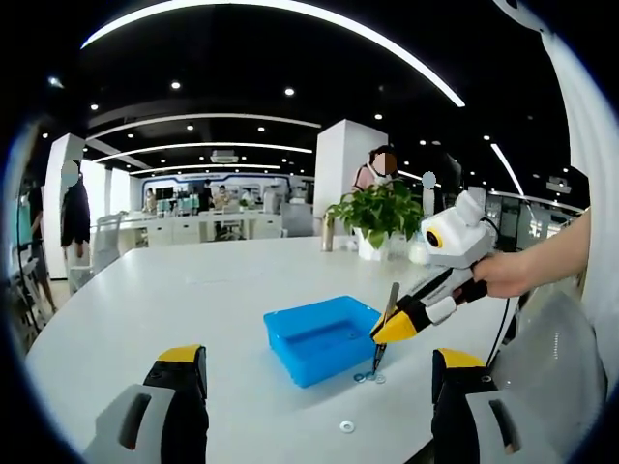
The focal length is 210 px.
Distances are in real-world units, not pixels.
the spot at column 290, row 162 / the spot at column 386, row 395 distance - 528.8 cm
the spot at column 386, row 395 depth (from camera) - 20.5 cm
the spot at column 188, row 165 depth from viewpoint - 420.6 cm
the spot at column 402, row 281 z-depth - 60.6 cm
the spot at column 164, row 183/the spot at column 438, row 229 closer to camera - the spot at column 438, row 229
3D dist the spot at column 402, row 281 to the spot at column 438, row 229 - 44.0 cm
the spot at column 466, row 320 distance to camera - 36.3 cm
